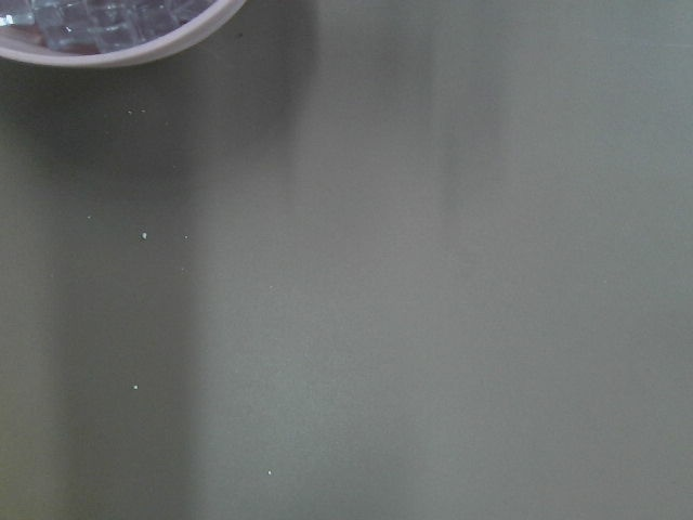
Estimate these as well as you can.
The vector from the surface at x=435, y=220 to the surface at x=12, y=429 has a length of 30.5 centimetres.
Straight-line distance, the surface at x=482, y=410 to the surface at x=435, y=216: 13.6 centimetres.
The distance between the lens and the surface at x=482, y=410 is 33.9 centimetres.
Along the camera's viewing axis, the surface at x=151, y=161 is 30.4 centimetres out.
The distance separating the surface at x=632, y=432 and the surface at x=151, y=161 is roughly 36.8 centimetres.
